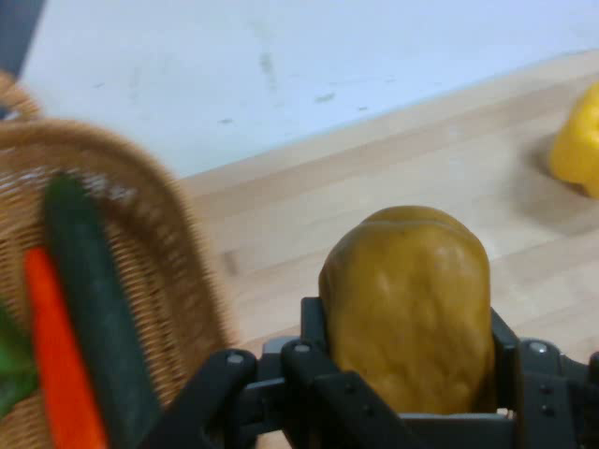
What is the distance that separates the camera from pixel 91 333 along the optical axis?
347 mm

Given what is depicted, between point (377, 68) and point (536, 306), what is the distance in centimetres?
22.5

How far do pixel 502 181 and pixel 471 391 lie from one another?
0.323m

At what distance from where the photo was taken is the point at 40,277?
387 millimetres

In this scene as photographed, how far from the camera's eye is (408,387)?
0.144 metres

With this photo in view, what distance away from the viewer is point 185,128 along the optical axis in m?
0.460

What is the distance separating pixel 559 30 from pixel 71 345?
45.0cm

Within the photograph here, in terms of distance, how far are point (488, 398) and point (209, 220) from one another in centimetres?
31.4

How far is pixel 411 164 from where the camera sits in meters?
0.443

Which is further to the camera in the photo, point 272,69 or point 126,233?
point 272,69

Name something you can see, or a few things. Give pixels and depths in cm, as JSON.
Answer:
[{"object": "yellow-brown potato", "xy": [407, 310], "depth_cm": 14.7}]

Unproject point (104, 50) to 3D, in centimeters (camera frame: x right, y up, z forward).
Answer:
(-16.6, 14.8, 48.5)

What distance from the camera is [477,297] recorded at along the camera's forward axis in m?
0.147

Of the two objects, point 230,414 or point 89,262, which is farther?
point 89,262

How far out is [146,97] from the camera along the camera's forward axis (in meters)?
0.470

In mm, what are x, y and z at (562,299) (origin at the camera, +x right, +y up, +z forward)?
(185, -54, 403)

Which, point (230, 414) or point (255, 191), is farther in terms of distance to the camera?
point (255, 191)

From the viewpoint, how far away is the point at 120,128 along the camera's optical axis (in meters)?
0.461
